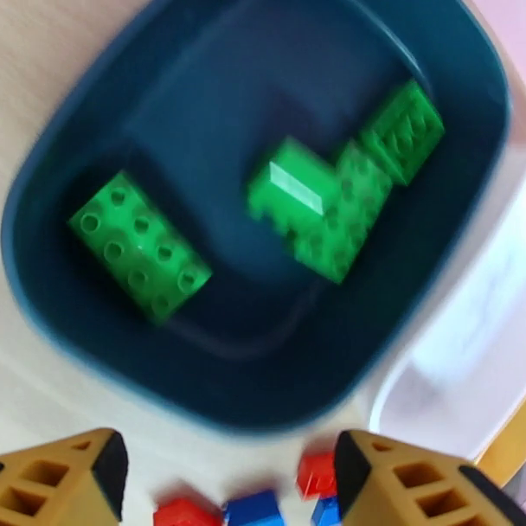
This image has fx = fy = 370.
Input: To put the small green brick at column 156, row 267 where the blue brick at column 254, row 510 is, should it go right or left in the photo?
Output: Right
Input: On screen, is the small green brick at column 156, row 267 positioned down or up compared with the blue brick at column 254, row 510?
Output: Up
